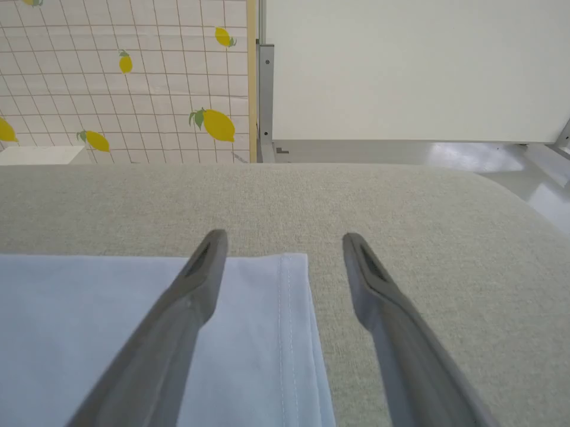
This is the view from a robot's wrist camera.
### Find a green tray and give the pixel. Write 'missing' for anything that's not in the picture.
missing

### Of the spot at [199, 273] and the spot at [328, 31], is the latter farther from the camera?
yes

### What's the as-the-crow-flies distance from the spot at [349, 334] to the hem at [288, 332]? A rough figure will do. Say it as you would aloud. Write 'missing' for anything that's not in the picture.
four centimetres

